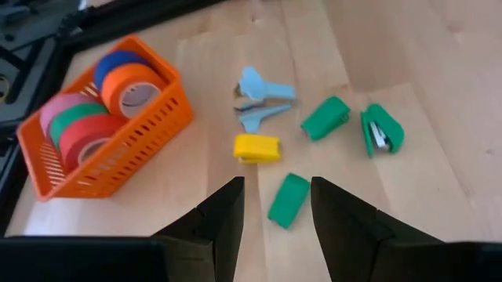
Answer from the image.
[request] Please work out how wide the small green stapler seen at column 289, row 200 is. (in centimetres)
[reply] 1.9 cm
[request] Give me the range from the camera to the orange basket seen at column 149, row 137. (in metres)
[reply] 0.238 m
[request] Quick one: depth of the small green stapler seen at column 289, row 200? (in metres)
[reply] 0.182 m
